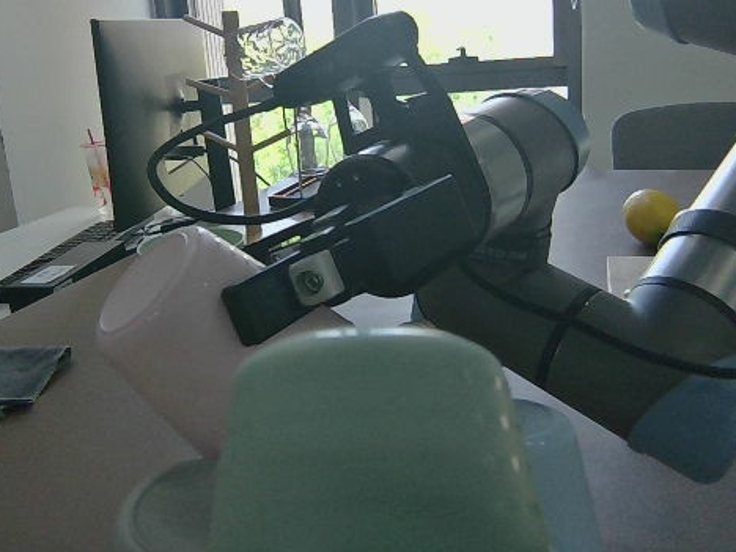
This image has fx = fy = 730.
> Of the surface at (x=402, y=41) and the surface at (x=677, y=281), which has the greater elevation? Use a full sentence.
The one that's higher is the surface at (x=402, y=41).
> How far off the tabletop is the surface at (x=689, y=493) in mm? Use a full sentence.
The surface at (x=689, y=493) is 0 mm above the tabletop.
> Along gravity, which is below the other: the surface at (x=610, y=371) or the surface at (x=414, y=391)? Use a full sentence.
The one that's lower is the surface at (x=610, y=371).
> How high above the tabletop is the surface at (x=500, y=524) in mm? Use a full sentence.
Measured up from the tabletop, the surface at (x=500, y=524) is at 203 mm.
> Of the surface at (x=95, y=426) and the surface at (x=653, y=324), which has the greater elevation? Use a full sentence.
Of the surface at (x=95, y=426) and the surface at (x=653, y=324), the surface at (x=653, y=324) is higher.
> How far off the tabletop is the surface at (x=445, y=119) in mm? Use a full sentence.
Measured up from the tabletop, the surface at (x=445, y=119) is at 253 mm.
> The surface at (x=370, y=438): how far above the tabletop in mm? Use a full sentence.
The surface at (x=370, y=438) is 216 mm above the tabletop.
